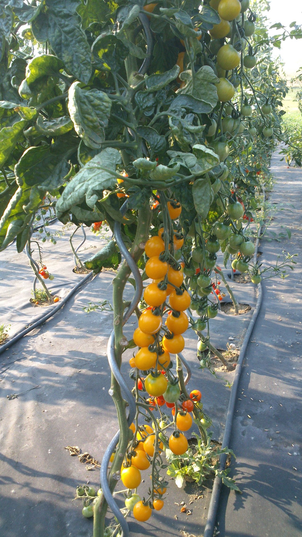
* **the cluster of yellow tomatoes at (x=159, y=369) width (centimeters):** 9.8
* **real length of the cluster of yellow tomatoes at (x=159, y=369) (centimeters):** 42.0
* **the cluster of yellow tomatoes at (x=159, y=369) range from camera (centimeters):** 57.7
